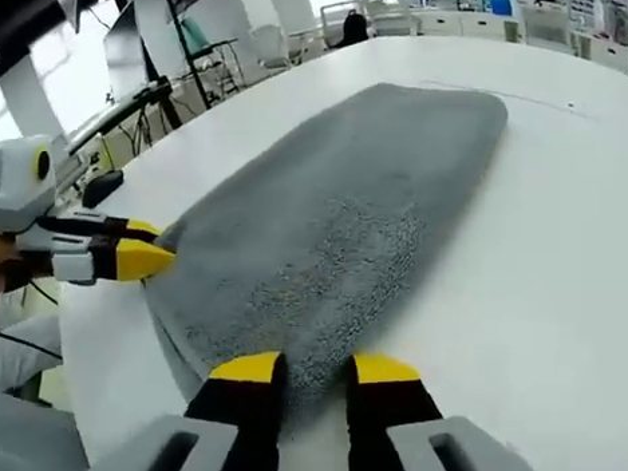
i need the depth for the point at <109, 233>
In millimetres, please.

About 191 mm

Say the depth of the point at <477, 352>. In millimetres, please.

About 105 mm

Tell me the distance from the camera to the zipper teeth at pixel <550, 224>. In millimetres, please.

No zipper teeth visible

Depth estimate for the towel at pixel <346, 197>, please. In millimetres, please.

About 176 mm

